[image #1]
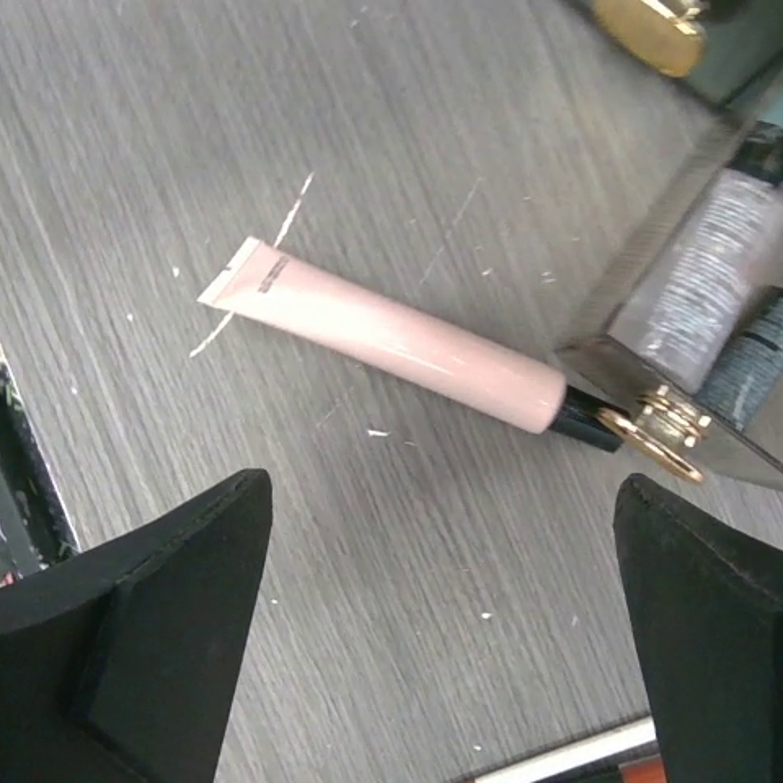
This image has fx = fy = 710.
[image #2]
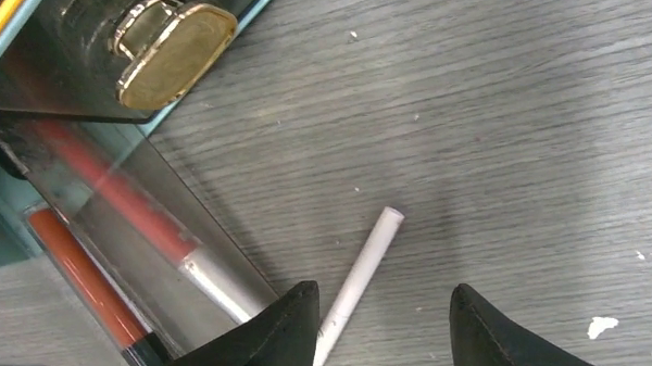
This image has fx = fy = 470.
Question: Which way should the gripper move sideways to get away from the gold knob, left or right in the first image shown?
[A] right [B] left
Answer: B

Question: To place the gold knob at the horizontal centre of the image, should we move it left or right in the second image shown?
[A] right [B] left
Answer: A

